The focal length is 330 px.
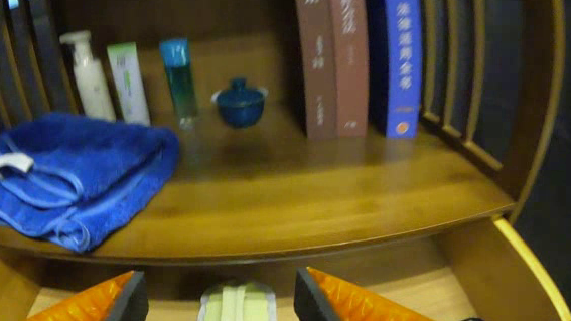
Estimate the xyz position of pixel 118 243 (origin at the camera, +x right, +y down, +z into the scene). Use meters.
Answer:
(-0.134, 0.081, 0.239)

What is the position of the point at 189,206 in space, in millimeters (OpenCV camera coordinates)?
(-85, 49, 287)

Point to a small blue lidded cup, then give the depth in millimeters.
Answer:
[239, 103], 404 millimeters

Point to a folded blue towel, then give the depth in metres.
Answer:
(77, 179), 0.227 metres

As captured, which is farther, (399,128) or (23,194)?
(399,128)

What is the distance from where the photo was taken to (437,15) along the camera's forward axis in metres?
0.353

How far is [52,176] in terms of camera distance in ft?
0.796

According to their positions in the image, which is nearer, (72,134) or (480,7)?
(480,7)

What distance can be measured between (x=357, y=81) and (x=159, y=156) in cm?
24.2

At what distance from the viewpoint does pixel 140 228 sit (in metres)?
0.258

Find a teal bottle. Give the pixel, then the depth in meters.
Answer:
(178, 79), 0.412 meters

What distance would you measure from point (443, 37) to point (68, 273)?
0.544m

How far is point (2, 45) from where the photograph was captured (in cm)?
27.7

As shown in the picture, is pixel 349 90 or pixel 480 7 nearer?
pixel 480 7

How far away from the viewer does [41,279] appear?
0.950 ft

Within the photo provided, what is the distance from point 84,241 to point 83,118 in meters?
0.199

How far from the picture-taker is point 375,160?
13.71 inches

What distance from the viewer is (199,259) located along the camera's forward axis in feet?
0.762

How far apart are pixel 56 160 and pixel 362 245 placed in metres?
0.276

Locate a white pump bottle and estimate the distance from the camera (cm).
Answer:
(92, 73), 39.0 cm

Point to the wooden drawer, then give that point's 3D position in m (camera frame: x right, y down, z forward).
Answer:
(473, 270), at (0.197, 0.126, 0.277)

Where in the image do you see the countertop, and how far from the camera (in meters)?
(312, 200), 0.291 meters

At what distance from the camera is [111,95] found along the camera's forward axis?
0.454m
